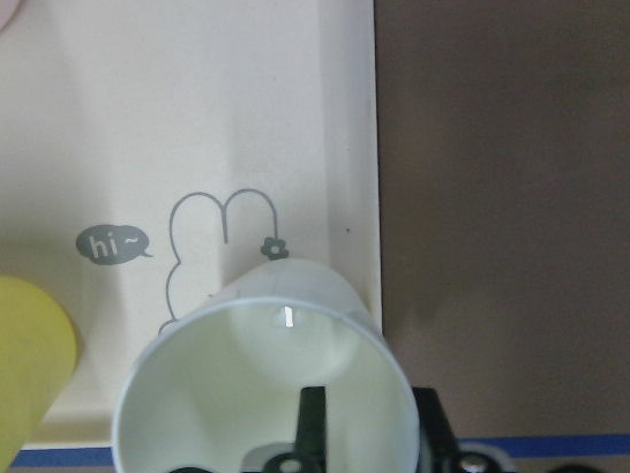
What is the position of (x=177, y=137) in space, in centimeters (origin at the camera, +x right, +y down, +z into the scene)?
(-5.2, -3.7, 20.3)

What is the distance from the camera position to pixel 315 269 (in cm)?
19.9

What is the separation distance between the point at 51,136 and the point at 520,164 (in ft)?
0.58

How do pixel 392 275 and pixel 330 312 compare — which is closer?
pixel 330 312

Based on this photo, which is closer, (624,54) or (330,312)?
(330,312)

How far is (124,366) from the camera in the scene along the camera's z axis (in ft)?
0.73

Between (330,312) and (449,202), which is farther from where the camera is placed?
(449,202)

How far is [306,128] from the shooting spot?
20.0 centimetres

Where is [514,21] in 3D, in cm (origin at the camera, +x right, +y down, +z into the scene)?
(7.2, -7.8, 19.1)

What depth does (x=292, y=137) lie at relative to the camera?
0.660ft

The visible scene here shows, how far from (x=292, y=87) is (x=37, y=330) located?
0.12 m

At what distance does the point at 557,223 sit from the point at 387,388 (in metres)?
0.10

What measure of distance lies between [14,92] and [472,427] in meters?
0.22

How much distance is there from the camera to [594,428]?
0.22m

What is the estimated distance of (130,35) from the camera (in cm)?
19.5

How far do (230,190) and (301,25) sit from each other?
6.6 cm

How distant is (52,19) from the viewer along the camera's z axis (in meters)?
0.20

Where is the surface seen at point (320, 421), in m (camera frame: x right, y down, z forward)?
(0.001, 0.047, 0.136)

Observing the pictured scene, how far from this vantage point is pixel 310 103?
198 millimetres

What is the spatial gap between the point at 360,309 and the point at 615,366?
0.12 m

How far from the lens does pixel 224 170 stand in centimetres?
20.5
